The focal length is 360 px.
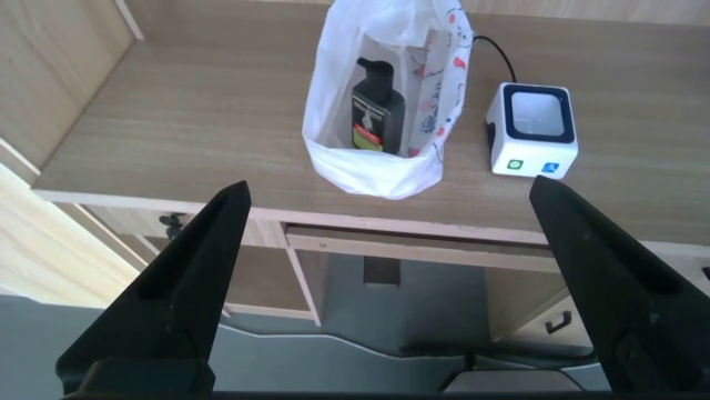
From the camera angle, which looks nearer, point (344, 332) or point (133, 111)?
point (133, 111)

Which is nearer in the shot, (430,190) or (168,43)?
(430,190)

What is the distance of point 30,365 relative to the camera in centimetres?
103.8

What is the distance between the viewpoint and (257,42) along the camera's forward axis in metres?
0.629

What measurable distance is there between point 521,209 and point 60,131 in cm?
61.9

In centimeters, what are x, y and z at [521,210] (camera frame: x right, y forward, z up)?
(20.8, 44.5, -0.3)

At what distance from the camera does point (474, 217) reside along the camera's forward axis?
0.440 meters

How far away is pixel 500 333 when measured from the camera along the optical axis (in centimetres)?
92.9

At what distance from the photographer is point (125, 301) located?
0.080 meters

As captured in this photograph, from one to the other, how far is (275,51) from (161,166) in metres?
0.274

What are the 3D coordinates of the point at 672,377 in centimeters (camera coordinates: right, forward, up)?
(6.3, 7.1, -3.3)

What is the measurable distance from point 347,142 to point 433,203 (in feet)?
0.455

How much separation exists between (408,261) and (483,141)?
27.59 inches

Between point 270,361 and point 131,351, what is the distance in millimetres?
1022

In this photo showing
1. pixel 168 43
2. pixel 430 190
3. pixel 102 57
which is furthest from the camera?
pixel 168 43

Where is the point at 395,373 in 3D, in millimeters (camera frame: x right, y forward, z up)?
(121, 981, -439)

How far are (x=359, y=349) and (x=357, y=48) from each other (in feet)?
2.576

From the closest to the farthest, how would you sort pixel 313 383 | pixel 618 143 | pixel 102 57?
1. pixel 618 143
2. pixel 102 57
3. pixel 313 383

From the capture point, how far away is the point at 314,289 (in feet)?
2.789

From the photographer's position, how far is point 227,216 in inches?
4.25

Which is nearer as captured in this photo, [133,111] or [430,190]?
[430,190]

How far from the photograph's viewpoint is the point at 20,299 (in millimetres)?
1137

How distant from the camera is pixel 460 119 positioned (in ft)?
1.744
